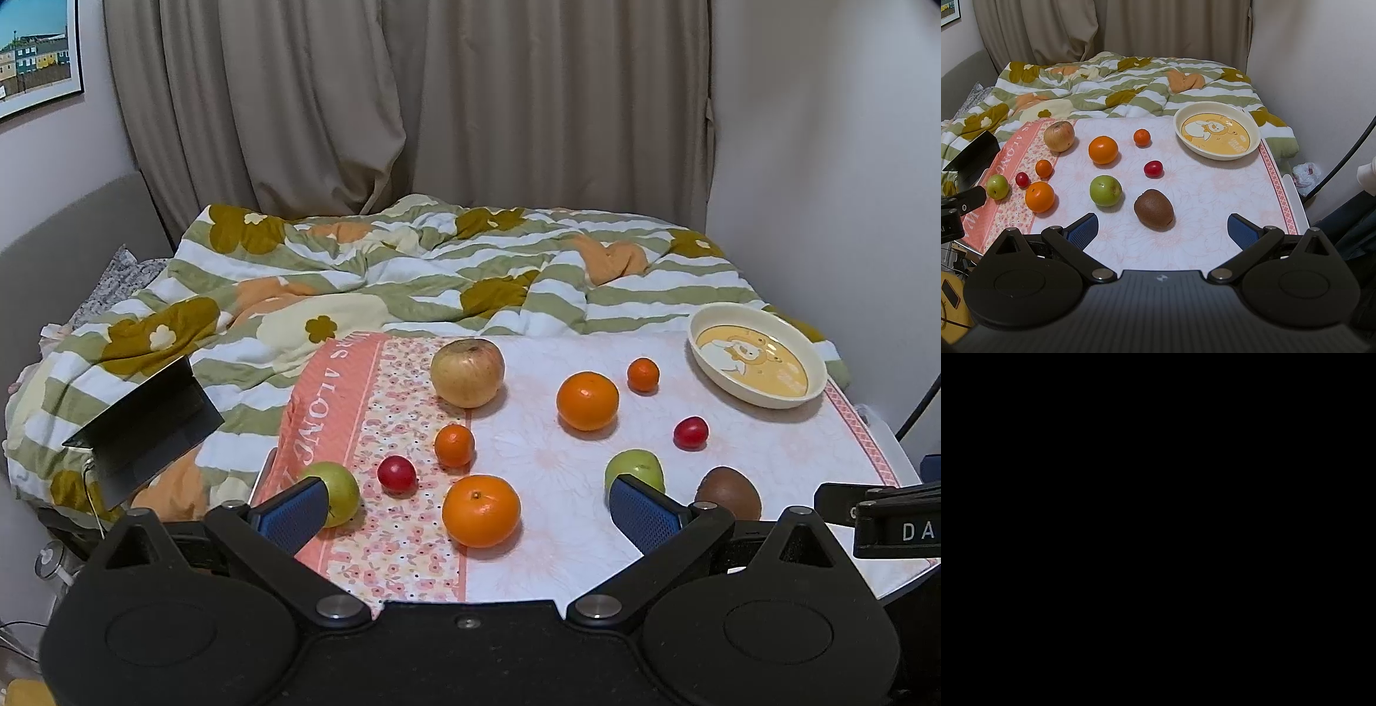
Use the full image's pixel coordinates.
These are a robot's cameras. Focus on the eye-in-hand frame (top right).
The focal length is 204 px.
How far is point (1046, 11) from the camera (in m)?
0.951
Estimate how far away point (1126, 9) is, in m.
1.128
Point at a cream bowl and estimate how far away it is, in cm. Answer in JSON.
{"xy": [1254, 130], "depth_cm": 44.3}
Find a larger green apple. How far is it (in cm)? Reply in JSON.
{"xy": [1105, 194], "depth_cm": 31.0}
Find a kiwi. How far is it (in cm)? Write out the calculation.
Location: (1155, 209)
Endpoints: (1141, 222), (1169, 200)
Size in the image = √((1169 − 1141)² + (222 − 200)²) = 36 px
Real size ≈ 5.5 cm
Depth = focal length × real size ÷ size in the image = 204 × 5.5 ÷ 36 = 31.2 cm
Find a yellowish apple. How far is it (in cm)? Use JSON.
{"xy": [1059, 135], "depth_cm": 39.0}
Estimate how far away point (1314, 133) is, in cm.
71.5
